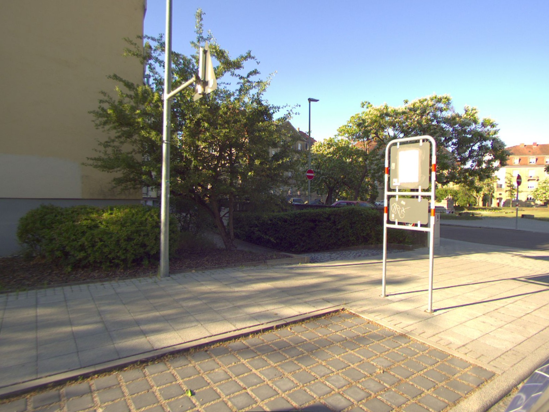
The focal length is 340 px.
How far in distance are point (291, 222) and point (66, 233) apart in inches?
389

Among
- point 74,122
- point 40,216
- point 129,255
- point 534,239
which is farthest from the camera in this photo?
point 534,239

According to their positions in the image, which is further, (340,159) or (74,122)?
(340,159)

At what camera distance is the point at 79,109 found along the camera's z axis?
24.5 ft

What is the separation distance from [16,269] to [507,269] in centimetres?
922

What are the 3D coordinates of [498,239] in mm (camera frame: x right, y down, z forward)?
(8584, 1234, 13089)

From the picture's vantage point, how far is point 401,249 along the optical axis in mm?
9623

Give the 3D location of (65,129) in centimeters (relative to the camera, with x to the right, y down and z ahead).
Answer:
(-450, -159, 730)

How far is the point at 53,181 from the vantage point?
7182 mm

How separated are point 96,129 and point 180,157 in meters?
2.46

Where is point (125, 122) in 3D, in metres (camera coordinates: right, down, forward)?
(-2.60, -1.40, 5.90)

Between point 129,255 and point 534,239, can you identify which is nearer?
point 129,255

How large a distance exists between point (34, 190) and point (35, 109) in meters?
1.59

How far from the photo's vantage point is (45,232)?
5729 mm

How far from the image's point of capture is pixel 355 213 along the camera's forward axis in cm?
1136

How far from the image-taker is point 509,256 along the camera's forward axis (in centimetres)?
858

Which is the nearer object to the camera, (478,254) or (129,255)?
(129,255)

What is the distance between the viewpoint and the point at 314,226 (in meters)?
13.7

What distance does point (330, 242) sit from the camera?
12.7m

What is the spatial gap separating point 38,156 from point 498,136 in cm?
2985

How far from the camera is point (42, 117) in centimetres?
706

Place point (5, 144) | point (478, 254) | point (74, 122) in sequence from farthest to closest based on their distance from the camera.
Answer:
point (478, 254) > point (74, 122) > point (5, 144)

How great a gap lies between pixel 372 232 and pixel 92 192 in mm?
8102
